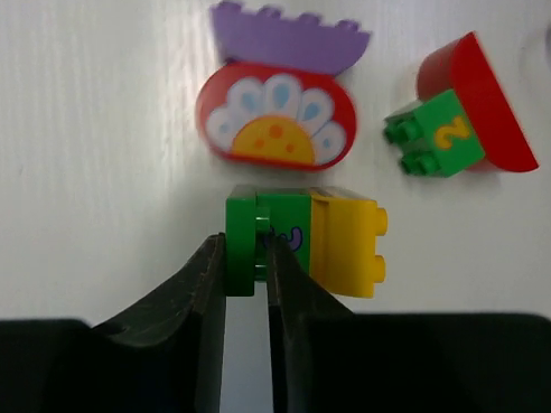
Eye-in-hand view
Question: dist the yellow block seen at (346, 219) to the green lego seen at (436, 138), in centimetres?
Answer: ~6 centimetres.

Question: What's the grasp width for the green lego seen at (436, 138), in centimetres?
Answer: ~3 centimetres.

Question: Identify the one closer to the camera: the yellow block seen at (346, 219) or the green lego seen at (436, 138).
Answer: The yellow block.

